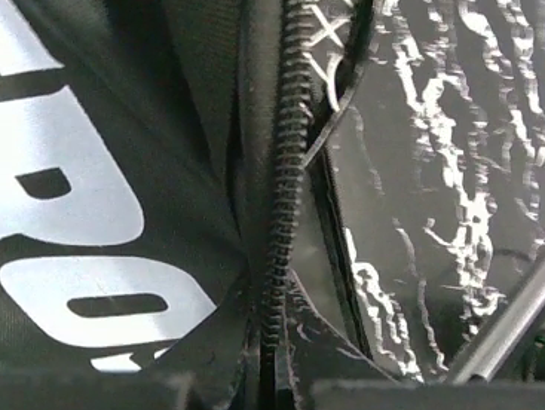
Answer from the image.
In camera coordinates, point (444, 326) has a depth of four hundred sixty-five millimetres.
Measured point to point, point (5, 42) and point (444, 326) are three hundred eighty millimetres apart.
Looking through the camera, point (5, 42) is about two hundred fifteen millimetres away.
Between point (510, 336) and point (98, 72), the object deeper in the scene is point (510, 336).
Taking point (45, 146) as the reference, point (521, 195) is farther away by two hundred eighty-nine millimetres.
